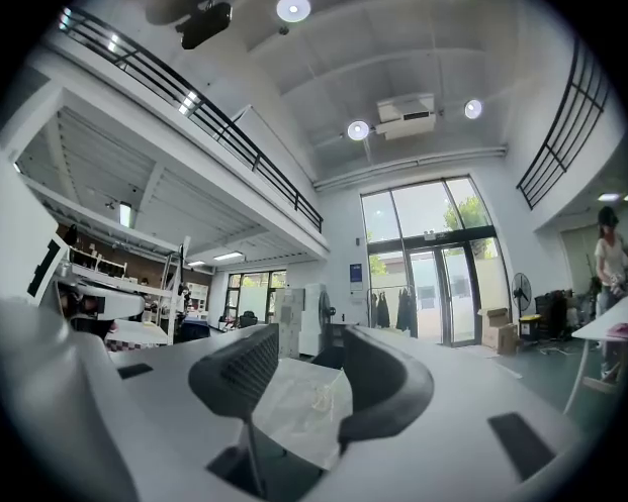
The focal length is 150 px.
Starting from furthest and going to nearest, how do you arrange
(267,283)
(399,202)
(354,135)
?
(267,283), (399,202), (354,135)

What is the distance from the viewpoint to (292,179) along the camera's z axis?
145.03 inches

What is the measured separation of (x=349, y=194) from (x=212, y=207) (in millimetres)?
3809

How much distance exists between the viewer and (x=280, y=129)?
3.180 m

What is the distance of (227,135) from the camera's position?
1.913m

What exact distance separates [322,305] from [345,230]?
225.2 cm

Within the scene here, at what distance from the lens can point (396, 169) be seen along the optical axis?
12.476 ft

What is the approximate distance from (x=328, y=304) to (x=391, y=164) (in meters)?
4.043

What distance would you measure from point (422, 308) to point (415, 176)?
3.600 m

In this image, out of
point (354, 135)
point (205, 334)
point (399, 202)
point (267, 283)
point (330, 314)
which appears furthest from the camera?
point (267, 283)

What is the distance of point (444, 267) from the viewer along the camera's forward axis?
3066mm

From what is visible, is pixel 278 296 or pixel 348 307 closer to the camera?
pixel 348 307

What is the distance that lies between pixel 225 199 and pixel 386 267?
374.5 cm

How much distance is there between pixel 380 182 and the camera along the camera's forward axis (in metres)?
4.130

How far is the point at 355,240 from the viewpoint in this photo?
3.999m

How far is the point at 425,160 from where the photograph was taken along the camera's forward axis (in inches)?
133.90

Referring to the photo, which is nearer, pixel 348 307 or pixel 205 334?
pixel 205 334

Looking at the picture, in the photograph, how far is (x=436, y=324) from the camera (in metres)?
2.769

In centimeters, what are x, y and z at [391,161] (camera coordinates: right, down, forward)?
(237.9, -274.0, 398.8)

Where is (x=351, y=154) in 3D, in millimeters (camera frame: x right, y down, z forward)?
(1246, -3208, 4491)

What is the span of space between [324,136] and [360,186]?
73.55 inches

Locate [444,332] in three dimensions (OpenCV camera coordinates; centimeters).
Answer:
(297.3, 185.3, 261.1)

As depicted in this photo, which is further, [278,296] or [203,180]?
[278,296]
